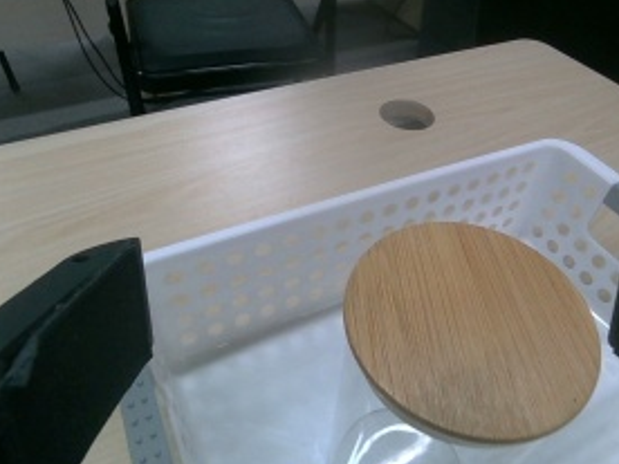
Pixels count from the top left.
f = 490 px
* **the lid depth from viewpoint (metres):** 0.13
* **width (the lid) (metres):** 0.07
